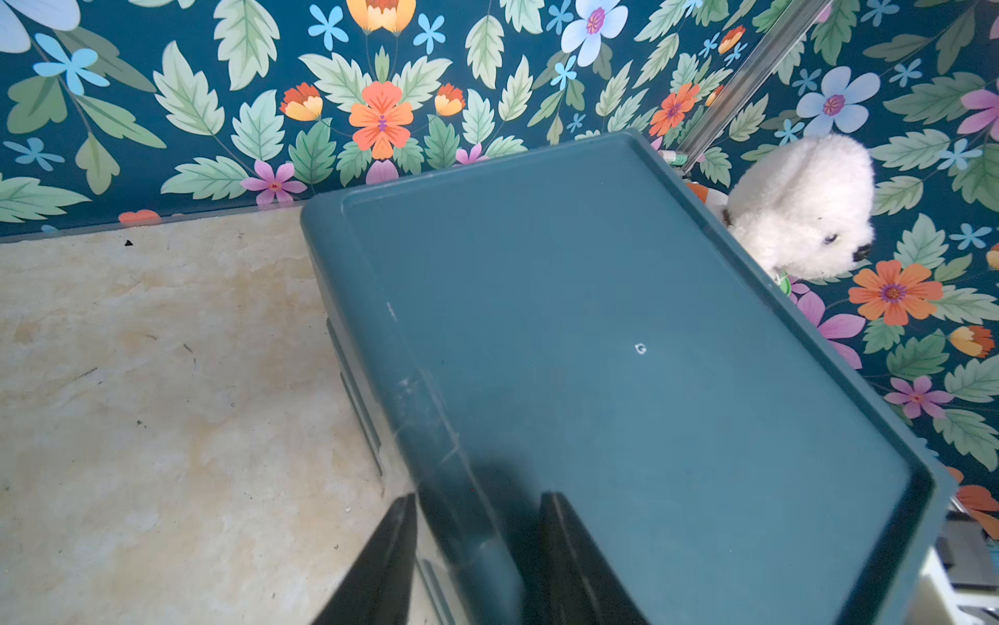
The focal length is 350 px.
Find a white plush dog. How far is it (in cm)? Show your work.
Pixel: (796, 211)
Edge pixels: (770, 152), (839, 273)
Size in the image = √((839 - 770)² + (273 - 152)²) = 139 px
Actual size ≈ 12.9 cm
Depth = focal length × actual size / size in the image = 350 × 12.9 / 139 = 32.5 cm
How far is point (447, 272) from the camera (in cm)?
12.8
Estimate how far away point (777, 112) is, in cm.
57.1
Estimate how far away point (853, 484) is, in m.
0.132
